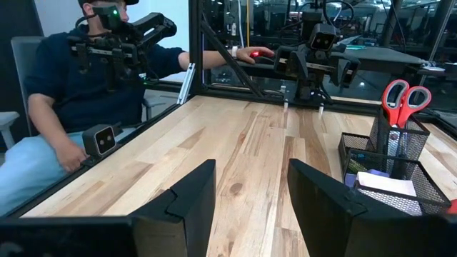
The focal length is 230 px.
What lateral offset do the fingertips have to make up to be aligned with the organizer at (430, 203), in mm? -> Right by 240 millimeters
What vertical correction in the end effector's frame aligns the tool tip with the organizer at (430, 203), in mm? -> Down by 134 millimeters
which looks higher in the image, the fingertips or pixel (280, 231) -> The fingertips
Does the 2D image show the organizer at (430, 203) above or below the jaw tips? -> Below
